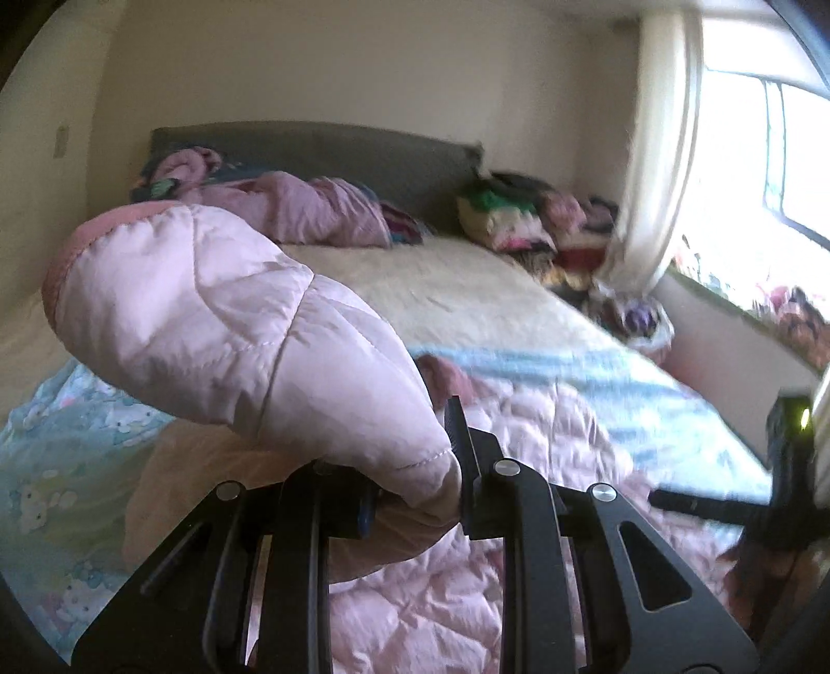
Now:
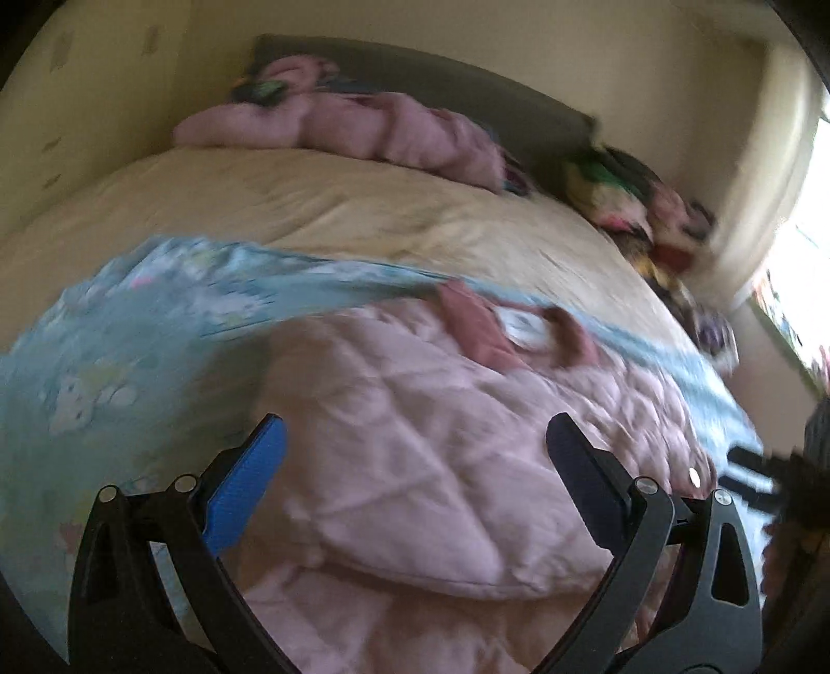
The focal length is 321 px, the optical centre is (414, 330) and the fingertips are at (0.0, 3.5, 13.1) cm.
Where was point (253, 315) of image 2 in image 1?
[150, 422]
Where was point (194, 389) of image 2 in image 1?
[114, 488]
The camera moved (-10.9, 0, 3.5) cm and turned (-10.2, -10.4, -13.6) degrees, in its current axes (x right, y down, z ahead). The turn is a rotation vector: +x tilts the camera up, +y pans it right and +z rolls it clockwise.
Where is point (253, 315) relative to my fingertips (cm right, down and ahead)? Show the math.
Match in image 1: (150, 422)
Lens distortion: too large to triangulate
Depth ≈ 31.8 cm
Right of the camera ≈ -17.5 cm
Down from the camera ≈ -1.6 cm
Offset = (right, down, depth) - fingertips = (-17.5, -1.6, 31.8) - (0.0, 3.5, 13.1) = (-17.5, -5.1, 18.7) cm
If I closed now, would that point be between the fingertips? no
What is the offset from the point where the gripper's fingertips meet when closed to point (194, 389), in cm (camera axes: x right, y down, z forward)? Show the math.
Match in image 1: (114, 488)
Lens distortion: too large to triangulate
Depth ≈ 23.5 cm
Right of the camera ≈ -19.8 cm
Down from the camera ≈ 5.3 cm
Offset = (right, down, depth) - fingertips = (-19.8, 5.3, 23.5) - (0.0, 3.5, 13.1) = (-19.8, 1.8, 10.4) cm
If I closed now, would that point be between the fingertips? no
